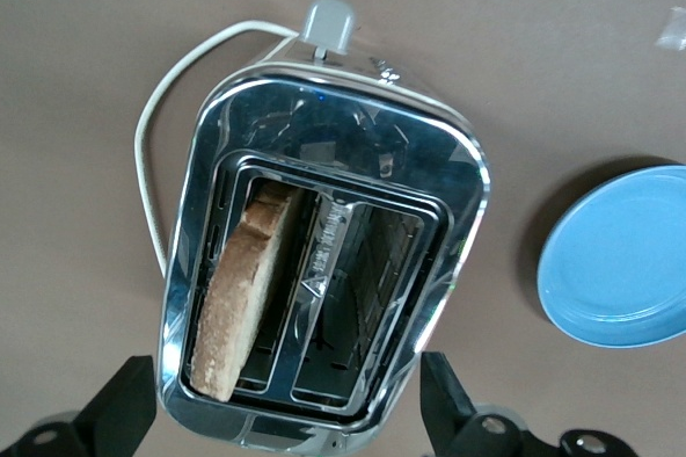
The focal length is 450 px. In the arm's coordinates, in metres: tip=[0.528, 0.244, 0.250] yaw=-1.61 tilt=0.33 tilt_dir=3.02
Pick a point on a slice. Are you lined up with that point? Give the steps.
Slice: pixel (236, 299)
Spot straight below the gripper: (302, 252)
Gap right in the image: about -0.026 m
Gap up in the image: about 0.002 m
Image right, in the arm's axes = (cos(yaw), sin(yaw)) = (cos(-1.61), sin(-1.61)) = (-0.039, -0.999)
Image up, in the arm's axes = (-sin(yaw), cos(yaw)) = (0.999, -0.039)
Move = gap right * image right + gap up * image up = -0.026 * (-0.039, -0.999) + 0.002 * (0.999, -0.039) = (0.003, 0.026) m
Goal = tip + move = (0.528, 0.244) + (0.003, 0.026) = (0.531, 0.270) m
Distance to move = sqrt(0.003^2 + 0.026^2) = 0.026 m
Lined up (within 0.02 m)? 0.026 >= 0.02, so no
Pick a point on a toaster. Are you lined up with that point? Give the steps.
Toaster: pixel (321, 118)
Spot straight below the gripper: (302, 252)
Gap right in the image: about 0.011 m
Gap up in the image: about 0.071 m
Image right, in the arm's axes = (cos(yaw), sin(yaw)) = (cos(-1.61), sin(-1.61)) = (-0.039, -0.999)
Image up, in the arm's axes = (-sin(yaw), cos(yaw)) = (0.999, -0.039)
Move = gap right * image right + gap up * image up = 0.011 * (-0.039, -0.999) + 0.071 * (0.999, -0.039) = (0.070, -0.014) m
Goal = tip + move = (0.528, 0.244) + (0.070, -0.014) = (0.598, 0.230) m
Distance to move = sqrt(0.070^2 + (-0.014)^2) = 0.071 m
Lined up (within 0.02 m)? 0.071 >= 0.02, so no
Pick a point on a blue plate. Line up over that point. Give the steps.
Blue plate: pixel (612, 265)
Spot straight below the gripper: (302, 252)
Gap right in the image: about 0.292 m
Gap up in the image: about -0.124 m
Image right, in the arm's axes = (cos(yaw), sin(yaw)) = (cos(-1.61), sin(-1.61)) = (-0.039, -0.999)
Image up, in the arm's axes = (-sin(yaw), cos(yaw)) = (0.999, -0.039)
Move = gap right * image right + gap up * image up = 0.292 * (-0.039, -0.999) + (-0.124) * (0.999, -0.039) = (-0.135, -0.287) m
Goal = tip + move = (0.528, 0.244) + (-0.135, -0.287) = (0.393, -0.043) m
Distance to move = sqrt((-0.135)^2 + (-0.287)^2) = 0.317 m
Lined up before moving (within 0.02 m)? 0.317 >= 0.02, so no
